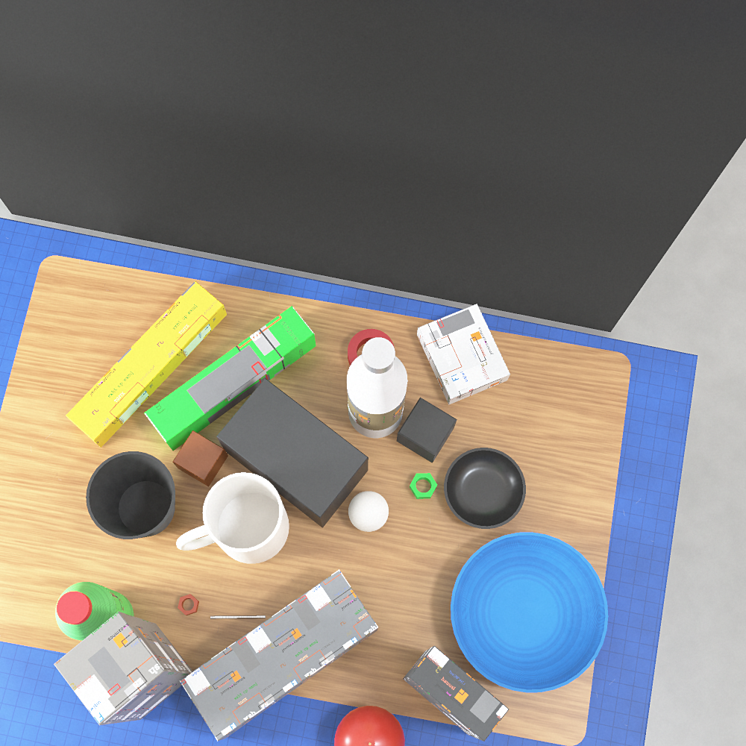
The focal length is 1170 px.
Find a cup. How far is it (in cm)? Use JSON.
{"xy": [131, 496], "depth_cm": 125.5}
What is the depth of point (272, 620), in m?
1.158
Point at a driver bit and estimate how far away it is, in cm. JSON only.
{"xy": [236, 617], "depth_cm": 122.3}
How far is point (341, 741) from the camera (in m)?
1.144
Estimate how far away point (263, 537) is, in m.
1.245
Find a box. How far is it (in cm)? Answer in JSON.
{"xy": [294, 452], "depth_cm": 119.5}
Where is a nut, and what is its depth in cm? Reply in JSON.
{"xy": [183, 600], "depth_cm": 122.2}
